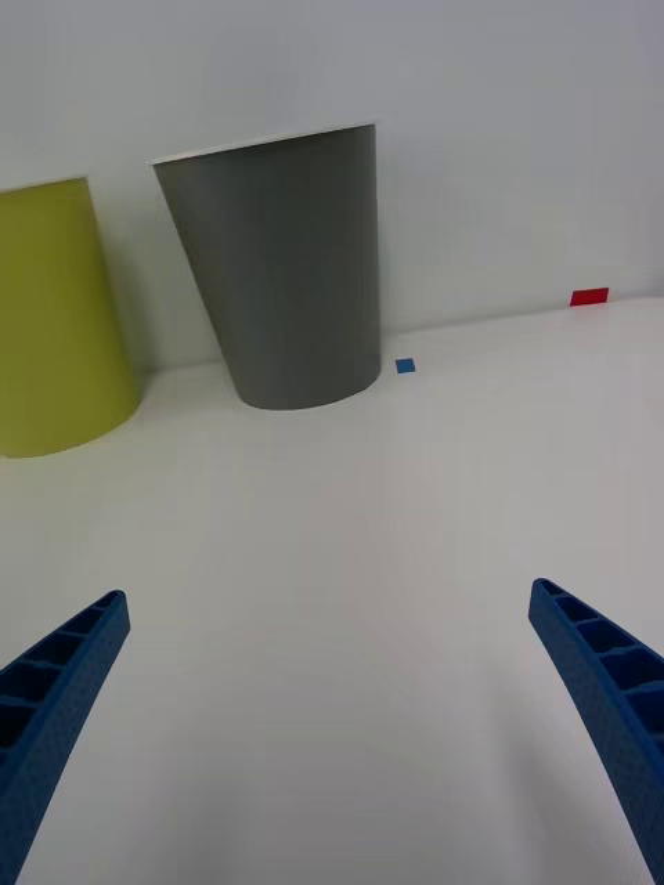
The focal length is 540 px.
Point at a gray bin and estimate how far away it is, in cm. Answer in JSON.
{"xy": [292, 262], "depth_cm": 45.2}
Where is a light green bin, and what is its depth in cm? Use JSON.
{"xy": [54, 327], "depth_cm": 47.7}
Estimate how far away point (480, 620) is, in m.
0.275
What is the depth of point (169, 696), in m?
0.263
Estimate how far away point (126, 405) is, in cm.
56.5
